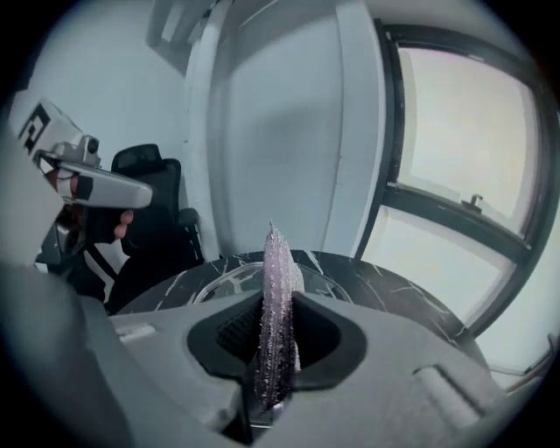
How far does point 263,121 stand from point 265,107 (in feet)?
0.20

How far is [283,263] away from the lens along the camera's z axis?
0.10 metres

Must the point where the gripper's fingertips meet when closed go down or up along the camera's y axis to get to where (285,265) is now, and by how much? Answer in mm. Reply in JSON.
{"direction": "up", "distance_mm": 19}

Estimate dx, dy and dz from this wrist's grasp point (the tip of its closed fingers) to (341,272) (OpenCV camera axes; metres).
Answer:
(0.161, 0.073, 0.205)

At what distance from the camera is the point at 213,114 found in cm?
67.1

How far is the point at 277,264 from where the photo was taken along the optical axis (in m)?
0.10

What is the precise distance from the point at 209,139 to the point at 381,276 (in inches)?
46.28

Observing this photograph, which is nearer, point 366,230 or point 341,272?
point 341,272

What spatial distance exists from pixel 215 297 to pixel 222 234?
89.2 cm

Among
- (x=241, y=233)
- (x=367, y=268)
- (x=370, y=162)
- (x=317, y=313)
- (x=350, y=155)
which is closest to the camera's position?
(x=317, y=313)

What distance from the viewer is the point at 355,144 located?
0.27 metres

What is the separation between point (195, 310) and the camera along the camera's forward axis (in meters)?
0.06

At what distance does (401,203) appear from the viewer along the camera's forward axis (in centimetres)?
44.2

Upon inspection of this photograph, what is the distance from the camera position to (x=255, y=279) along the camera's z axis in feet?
0.93

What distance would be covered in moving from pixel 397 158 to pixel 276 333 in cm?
65.9

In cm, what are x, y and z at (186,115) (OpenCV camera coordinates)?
(-44.4, -50.4, 43.2)

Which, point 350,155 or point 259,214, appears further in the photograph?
point 259,214

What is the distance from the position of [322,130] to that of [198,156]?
1.676 feet

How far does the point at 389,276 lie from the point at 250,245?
27.17 inches

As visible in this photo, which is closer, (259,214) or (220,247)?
(259,214)

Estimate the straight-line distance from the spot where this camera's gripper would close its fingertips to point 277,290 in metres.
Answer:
0.02

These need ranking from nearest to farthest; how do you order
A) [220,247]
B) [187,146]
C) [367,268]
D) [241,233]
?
[367,268] < [187,146] < [241,233] < [220,247]

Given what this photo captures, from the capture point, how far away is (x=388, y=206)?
1.595ft

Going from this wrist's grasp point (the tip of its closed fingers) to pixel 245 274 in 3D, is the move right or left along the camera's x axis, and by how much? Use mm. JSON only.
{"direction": "left", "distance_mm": 80}

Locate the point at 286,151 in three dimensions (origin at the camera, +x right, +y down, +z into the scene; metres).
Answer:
(0.017, -0.257, 0.437)

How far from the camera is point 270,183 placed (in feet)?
1.74

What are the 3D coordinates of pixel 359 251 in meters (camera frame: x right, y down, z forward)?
(0.377, 0.136, 0.583)
